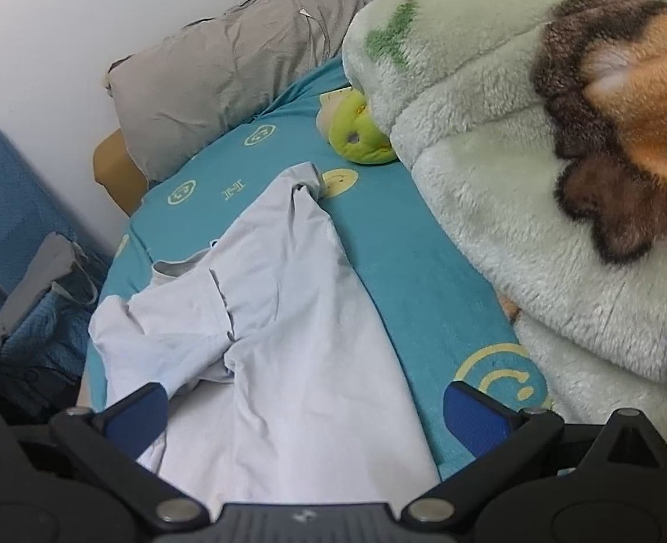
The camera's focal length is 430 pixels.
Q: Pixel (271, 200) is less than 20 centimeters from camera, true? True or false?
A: false
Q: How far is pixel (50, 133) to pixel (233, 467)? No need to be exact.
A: around 120 centimeters
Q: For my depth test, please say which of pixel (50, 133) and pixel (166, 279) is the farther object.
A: pixel (50, 133)
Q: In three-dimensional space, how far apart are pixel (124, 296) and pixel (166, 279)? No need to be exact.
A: around 18 centimeters
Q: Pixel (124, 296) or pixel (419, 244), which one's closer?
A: pixel (419, 244)
